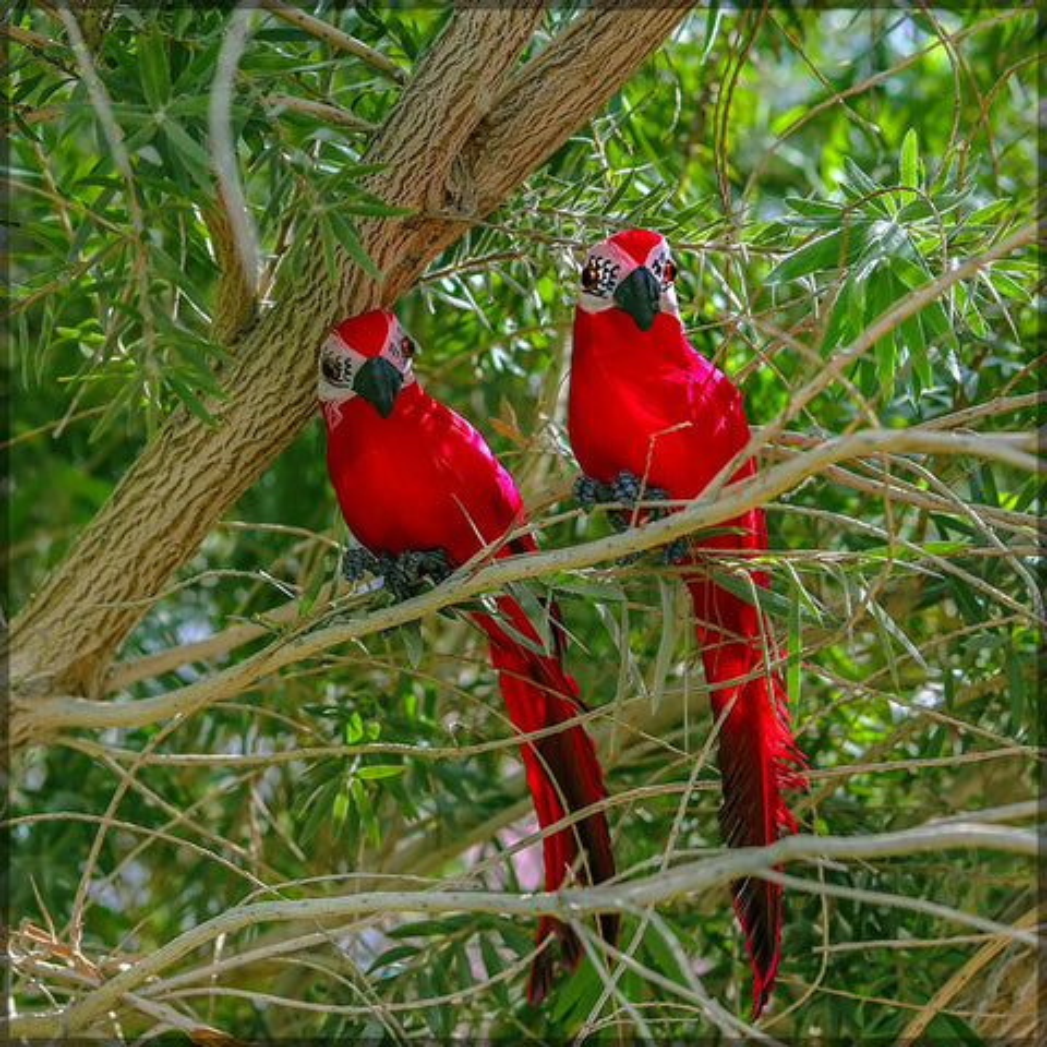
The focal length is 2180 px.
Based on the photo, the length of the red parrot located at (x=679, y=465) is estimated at 50 cm.
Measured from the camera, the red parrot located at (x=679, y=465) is 136 cm away.
